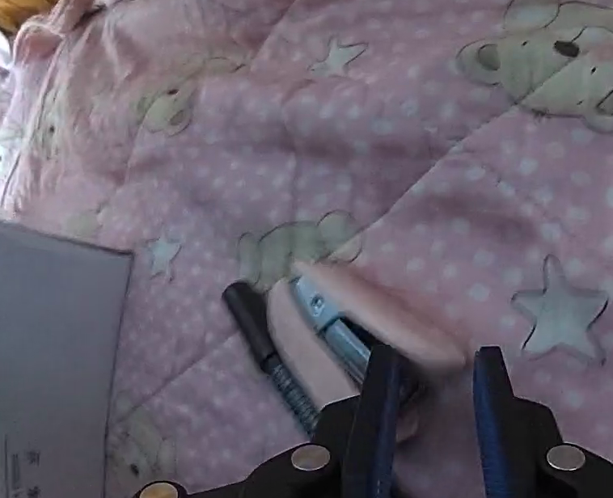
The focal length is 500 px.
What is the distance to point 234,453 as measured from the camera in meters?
0.181

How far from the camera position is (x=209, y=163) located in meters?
0.209

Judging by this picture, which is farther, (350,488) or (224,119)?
(224,119)

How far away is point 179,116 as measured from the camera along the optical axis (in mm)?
225

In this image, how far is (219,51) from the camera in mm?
221

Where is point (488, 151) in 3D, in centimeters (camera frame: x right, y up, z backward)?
(5.0, 2.8, -13.1)

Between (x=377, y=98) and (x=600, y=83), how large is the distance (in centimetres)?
7.1

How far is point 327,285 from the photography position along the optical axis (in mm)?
144

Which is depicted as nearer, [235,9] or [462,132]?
[462,132]

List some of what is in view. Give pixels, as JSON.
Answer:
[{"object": "grey cardboard box", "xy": [7, 336]}]

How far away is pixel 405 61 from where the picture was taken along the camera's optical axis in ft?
0.496

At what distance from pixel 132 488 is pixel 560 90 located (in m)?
0.254

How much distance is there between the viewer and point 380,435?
87 millimetres

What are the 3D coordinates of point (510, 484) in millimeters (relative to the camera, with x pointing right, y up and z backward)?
(31, -39, -70)

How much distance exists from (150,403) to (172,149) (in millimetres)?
118

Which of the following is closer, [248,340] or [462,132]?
[462,132]

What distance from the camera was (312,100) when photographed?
0.565 ft

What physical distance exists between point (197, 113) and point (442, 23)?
0.380ft
